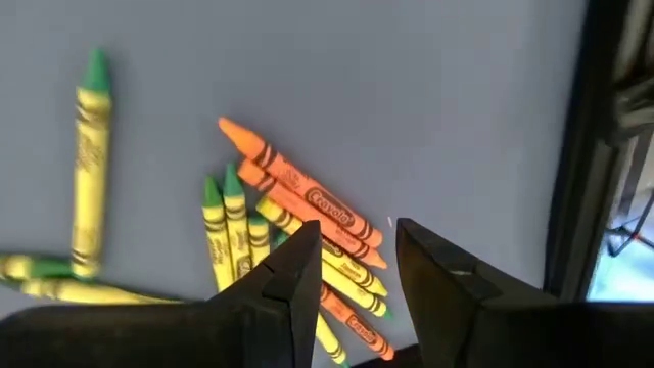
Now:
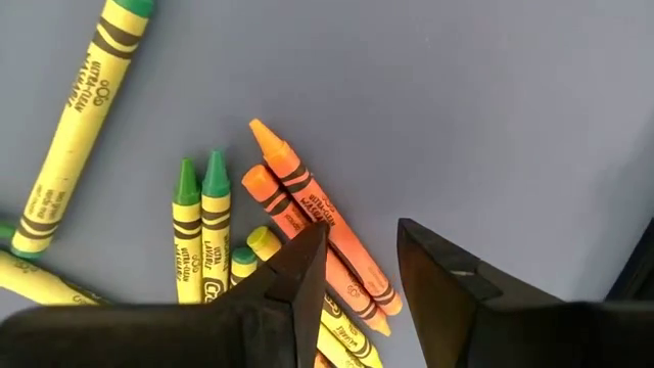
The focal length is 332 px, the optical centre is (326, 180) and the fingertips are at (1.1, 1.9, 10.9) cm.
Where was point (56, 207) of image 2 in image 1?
[92, 238]
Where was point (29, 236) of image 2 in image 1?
[84, 263]
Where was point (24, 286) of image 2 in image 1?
[95, 299]
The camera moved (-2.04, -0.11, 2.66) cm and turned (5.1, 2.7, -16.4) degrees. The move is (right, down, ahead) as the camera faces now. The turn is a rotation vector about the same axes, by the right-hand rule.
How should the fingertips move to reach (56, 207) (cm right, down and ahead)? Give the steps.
Same point in image 1: (92, 238)
Lens distortion: small, but the shift is too small to rely on once the turn is undone
Depth by eye ≈ 9.2 cm
Right of the camera = (x − centre x) × depth ÷ focal length = (56 − 326) × 9.2 ÷ 332 = -7.5 cm
Down from the camera = (y − centre y) × depth ÷ focal length = (207 − 180) × 9.2 ÷ 332 = 0.7 cm
From the fingertips = (right, down, depth) − fingertips = (-7.5, 0.7, 9.2) − (1.1, 1.9, 10.9) = (-8.6, -1.2, -1.7) cm
Is that point where the fingertips would close? no
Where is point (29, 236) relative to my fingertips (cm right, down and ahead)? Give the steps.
Same point in image 1: (84, 263)
Lens distortion: small
With the camera's turn undone = (84, 263) rotated by (-5.1, -2.7, 16.4) degrees = (36, 220)
Parallax in y = 220 − 236 = -16 px
Pixels from centre = 220 − 180 = 40 px
Depth = (focal length × move down − pixels from centre × move ahead) ÷ parallax = (332 × (-0.11) − 40 × 2.66) ÷ (-16) = (-36.52 − 106.4) ÷ (-16) = -142.92 ÷ (-16) = 8.9 cm
Right of the camera ≈ -8.1 cm
Down from the camera ≈ 1.5 cm
From the fingertips = (right, down, depth) − fingertips = (-8.1, 1.5, 8.9) − (1.1, 1.9, 10.9) = (-9.2, -0.4, -2.0) cm
Is that point where the fingertips would close? no
